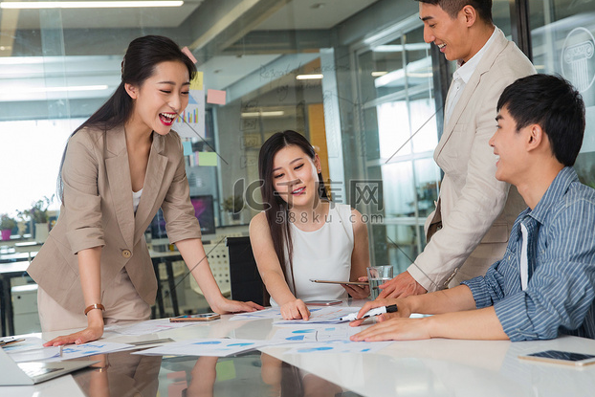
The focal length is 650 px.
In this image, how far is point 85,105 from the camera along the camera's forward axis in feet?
11.9

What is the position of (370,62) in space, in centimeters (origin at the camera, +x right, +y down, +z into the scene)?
(47, -86, 410)

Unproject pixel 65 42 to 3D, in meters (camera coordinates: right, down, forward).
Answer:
(-1.29, -0.87, 3.61)

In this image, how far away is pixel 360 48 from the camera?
4.11 m

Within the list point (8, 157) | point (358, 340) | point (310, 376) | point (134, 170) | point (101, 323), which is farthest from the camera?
point (8, 157)

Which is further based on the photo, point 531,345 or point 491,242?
point 491,242

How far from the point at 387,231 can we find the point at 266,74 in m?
1.28

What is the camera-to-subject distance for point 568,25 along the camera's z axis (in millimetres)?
3198

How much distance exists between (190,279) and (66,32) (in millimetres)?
1565

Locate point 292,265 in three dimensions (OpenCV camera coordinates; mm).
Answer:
(-17, 221, 2137)

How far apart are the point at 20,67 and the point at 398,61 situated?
2.22 meters

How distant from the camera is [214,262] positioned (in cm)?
390

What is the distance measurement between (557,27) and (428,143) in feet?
3.68

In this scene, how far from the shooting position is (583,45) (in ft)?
10.2

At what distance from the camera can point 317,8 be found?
403 cm

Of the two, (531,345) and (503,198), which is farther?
(503,198)

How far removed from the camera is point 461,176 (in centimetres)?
181

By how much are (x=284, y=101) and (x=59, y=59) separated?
4.29 ft

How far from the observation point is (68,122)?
3.59m

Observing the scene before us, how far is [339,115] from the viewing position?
4.07 meters

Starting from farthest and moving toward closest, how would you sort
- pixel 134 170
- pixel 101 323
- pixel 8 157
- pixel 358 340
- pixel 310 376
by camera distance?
pixel 8 157
pixel 134 170
pixel 101 323
pixel 358 340
pixel 310 376

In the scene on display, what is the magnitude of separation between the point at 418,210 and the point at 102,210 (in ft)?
8.96

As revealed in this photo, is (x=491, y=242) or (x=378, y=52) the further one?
(x=378, y=52)
